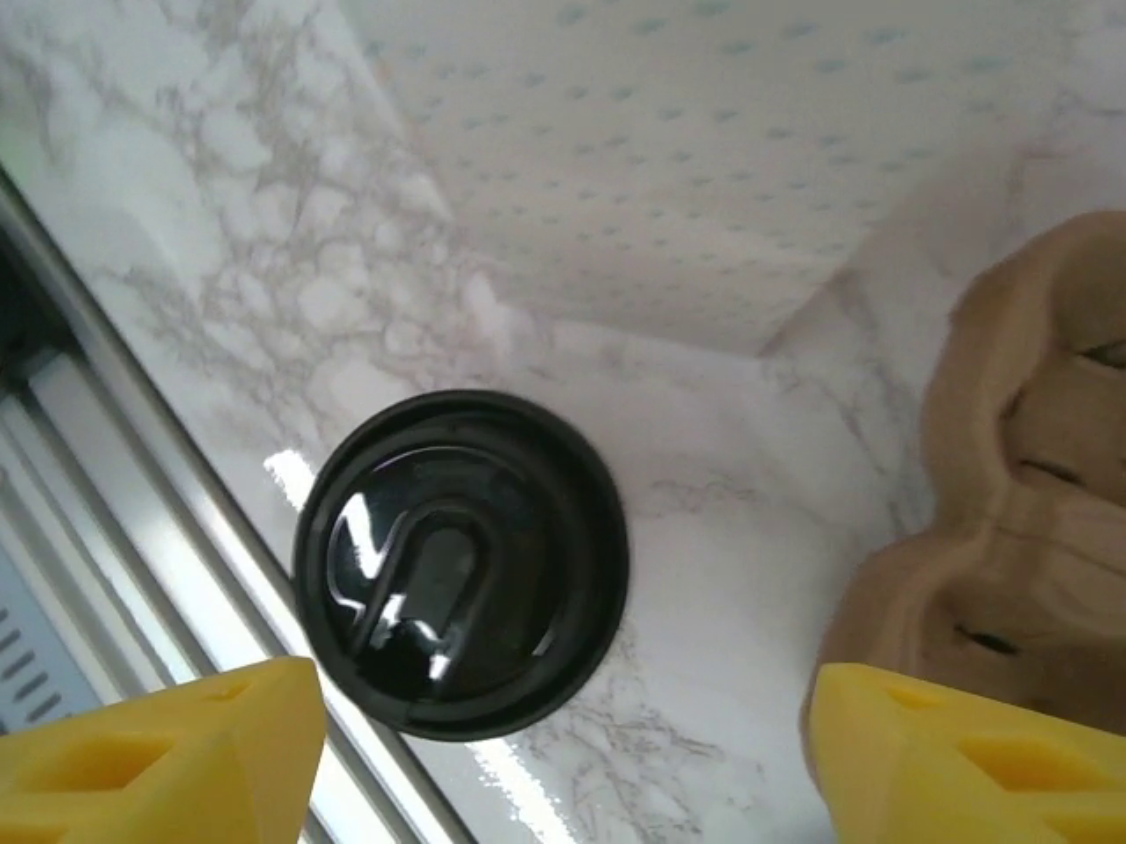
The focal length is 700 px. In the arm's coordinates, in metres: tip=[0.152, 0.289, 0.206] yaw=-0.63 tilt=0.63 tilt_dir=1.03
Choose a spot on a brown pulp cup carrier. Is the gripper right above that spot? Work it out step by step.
Brown pulp cup carrier: pixel (998, 605)
Going straight down, the gripper lands at: (601, 595)
Offset right in the image ≈ 0.129 m
Offset up in the image ≈ 0.000 m
Image right, in the arm's axes = (cos(yaw), sin(yaw)) = (cos(-0.63), sin(-0.63)) = (0.808, -0.589)
Image up, in the arm's axes = (-sin(yaw), cos(yaw)) = (0.589, 0.808)
Move = offset right × image right + offset up × image up = 0.129 × (0.808, -0.589) + 0.000 × (0.589, 0.808) = (0.104, -0.076) m
Target = tip + move = (0.152, 0.289) + (0.104, -0.076) = (0.256, 0.213) m
Distance to move = √(0.104² + (-0.076)²) = 0.129 m
Lined up (within 0.02 m)? 0.129 ≥ 0.02, so no
